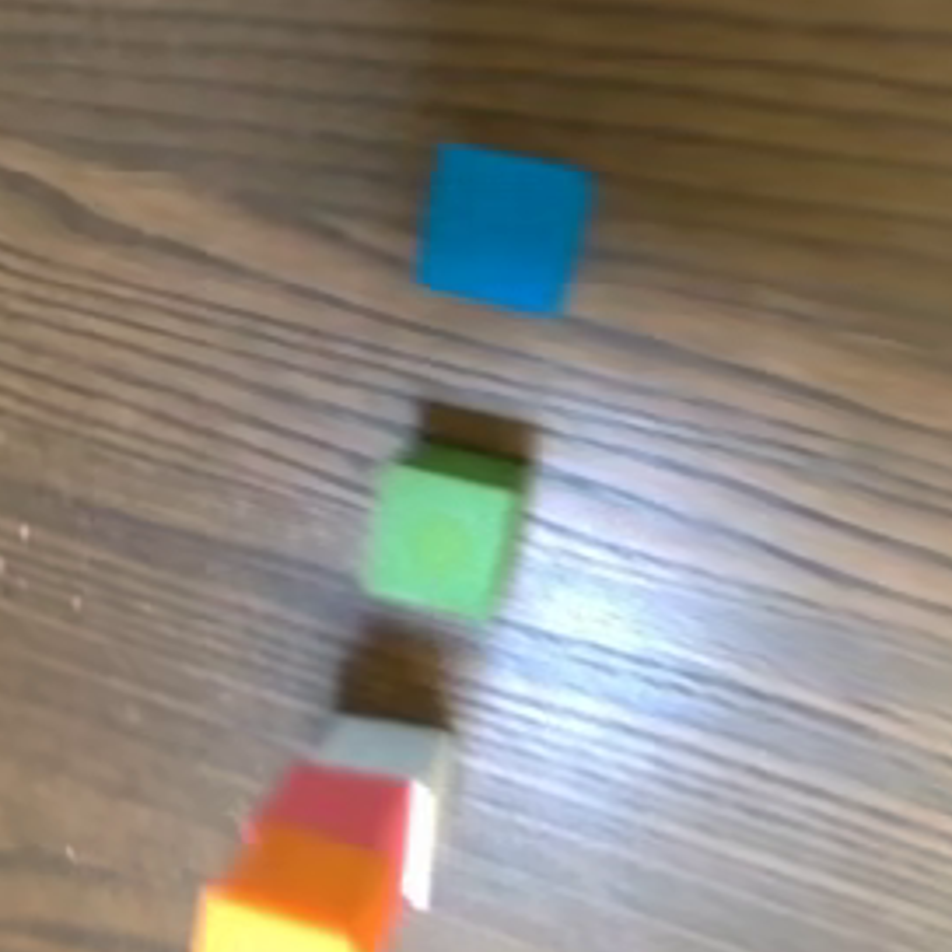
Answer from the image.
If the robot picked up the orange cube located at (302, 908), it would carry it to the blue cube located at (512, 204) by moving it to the right in the frame.
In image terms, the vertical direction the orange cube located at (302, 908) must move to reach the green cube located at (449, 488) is up.
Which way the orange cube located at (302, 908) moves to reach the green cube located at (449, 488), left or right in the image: right.
